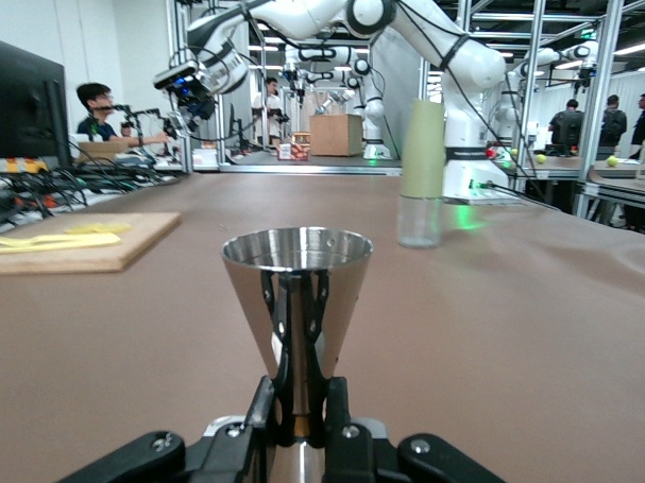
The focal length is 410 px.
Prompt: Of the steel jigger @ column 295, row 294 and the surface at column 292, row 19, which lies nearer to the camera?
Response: the steel jigger @ column 295, row 294

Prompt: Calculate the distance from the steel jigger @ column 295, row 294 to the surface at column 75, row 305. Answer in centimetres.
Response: approximately 42.7 centimetres

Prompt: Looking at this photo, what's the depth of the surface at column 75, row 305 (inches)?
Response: approximately 17.4 inches

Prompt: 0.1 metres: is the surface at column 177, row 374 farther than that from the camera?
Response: yes

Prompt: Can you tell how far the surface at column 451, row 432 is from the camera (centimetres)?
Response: approximately 25.5 centimetres

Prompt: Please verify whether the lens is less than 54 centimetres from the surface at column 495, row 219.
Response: no

